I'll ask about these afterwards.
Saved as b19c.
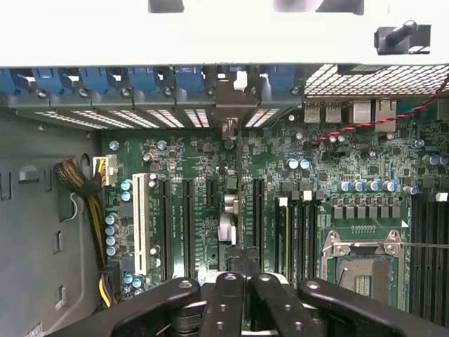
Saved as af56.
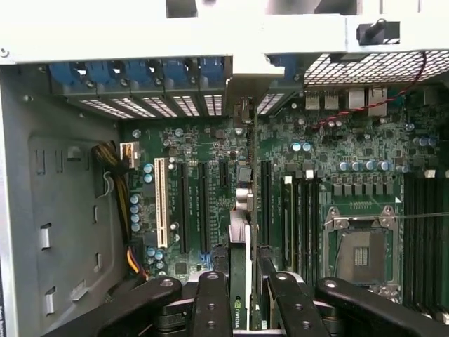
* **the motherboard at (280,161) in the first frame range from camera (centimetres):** 24.6
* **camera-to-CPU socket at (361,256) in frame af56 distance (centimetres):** 28.1
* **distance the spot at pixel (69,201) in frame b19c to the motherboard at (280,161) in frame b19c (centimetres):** 17.4
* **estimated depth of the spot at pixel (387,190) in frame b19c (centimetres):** 24.9
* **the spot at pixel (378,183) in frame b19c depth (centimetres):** 24.5
